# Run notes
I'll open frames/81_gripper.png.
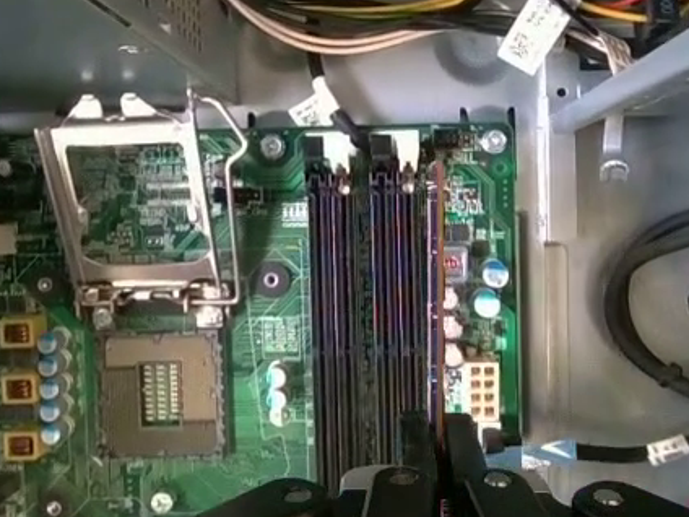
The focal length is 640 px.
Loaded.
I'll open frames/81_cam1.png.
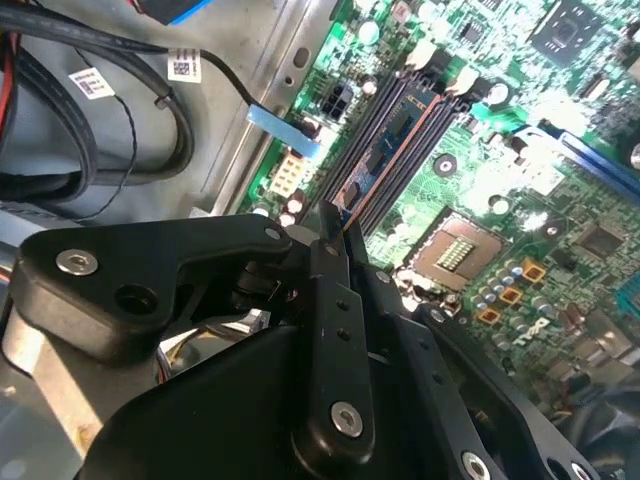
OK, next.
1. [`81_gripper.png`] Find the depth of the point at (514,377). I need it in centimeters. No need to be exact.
Depth: 21 cm.
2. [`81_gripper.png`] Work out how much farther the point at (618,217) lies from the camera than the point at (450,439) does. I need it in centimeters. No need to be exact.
The point at (618,217) sits 8 cm further back.
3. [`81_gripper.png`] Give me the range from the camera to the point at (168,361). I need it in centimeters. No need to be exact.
That's 22 cm.
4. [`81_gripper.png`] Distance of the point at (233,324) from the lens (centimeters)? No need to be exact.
That's 21 cm.
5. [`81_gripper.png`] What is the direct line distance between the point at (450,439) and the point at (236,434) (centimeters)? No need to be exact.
About 10 cm apart.
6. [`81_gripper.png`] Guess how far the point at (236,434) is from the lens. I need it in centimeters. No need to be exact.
I'd say 22 cm.
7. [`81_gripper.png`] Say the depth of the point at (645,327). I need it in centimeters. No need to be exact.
Close to 22 cm.
